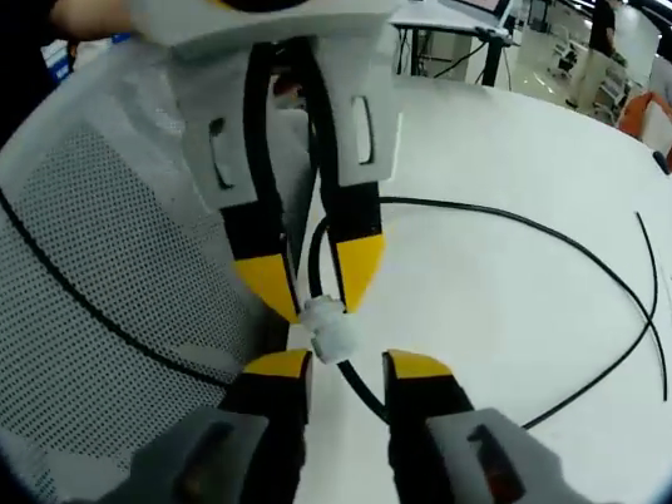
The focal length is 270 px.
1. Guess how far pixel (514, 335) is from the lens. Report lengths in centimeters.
18.7 cm
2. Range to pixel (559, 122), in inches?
14.0 in
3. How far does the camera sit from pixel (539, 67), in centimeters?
229.7 cm
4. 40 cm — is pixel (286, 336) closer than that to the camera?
Yes
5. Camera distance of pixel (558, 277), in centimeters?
20.5 cm
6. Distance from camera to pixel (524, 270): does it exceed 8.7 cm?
Yes
